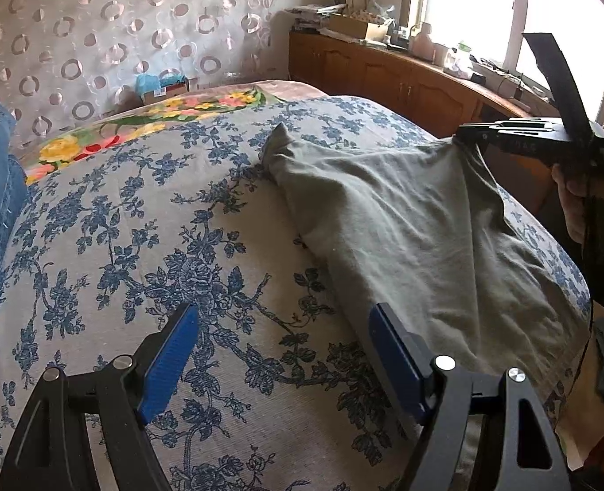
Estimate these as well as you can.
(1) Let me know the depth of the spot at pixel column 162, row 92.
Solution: 133.5 cm.
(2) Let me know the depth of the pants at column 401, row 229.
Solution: 18.3 cm.
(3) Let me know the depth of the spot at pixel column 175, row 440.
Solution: 9.8 cm.
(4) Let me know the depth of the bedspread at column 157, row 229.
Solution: 18.6 cm.
